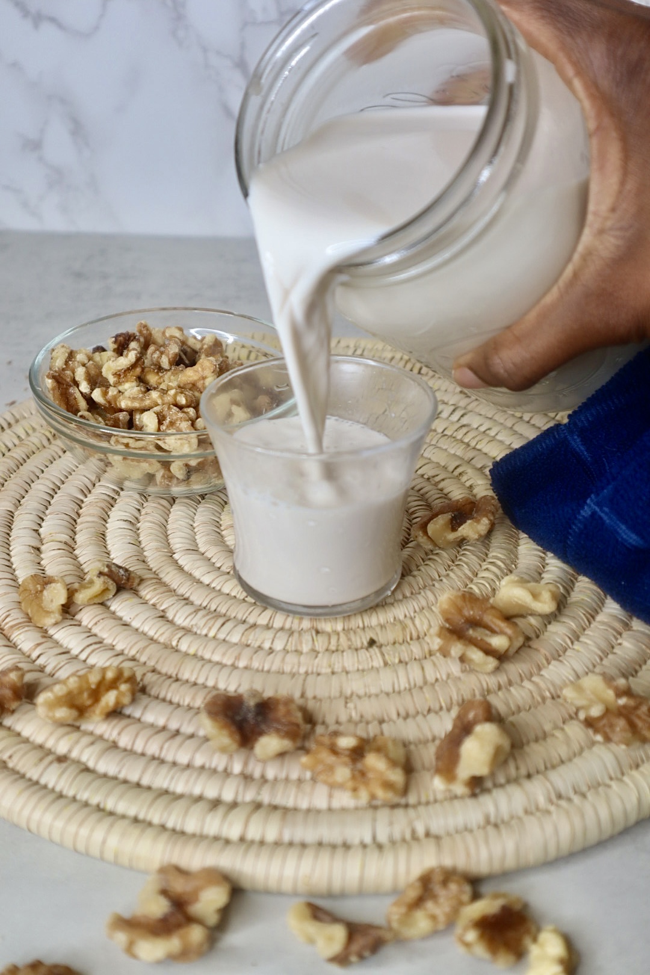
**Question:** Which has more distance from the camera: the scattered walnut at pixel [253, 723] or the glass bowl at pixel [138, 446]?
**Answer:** the glass bowl

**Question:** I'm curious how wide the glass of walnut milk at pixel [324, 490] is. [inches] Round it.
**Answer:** 2 in

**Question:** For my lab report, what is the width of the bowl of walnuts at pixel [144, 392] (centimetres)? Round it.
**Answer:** 9 cm

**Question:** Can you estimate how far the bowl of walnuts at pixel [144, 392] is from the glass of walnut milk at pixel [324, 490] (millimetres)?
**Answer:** 125 mm

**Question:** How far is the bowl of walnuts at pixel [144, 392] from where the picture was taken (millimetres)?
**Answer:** 571 mm

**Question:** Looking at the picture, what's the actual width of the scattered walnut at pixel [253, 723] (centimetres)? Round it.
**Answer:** 2 cm

